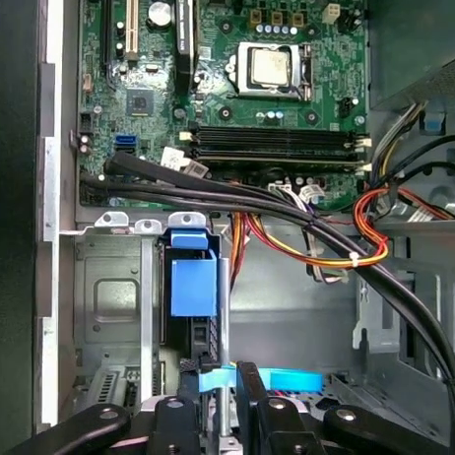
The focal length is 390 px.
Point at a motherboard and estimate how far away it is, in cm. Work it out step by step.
Location: (233, 81)
Opposite edges: (79, 95), (364, 95)
Apparent size = 364 − 79 = 285 px
Actual size ≈ 24.4 cm
Depth = focal length × actual size ÷ apparent size = 390 × 24.4 ÷ 285 = 33.4 cm
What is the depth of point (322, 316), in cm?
34.7
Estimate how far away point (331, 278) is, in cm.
30.7
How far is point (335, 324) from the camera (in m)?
0.348
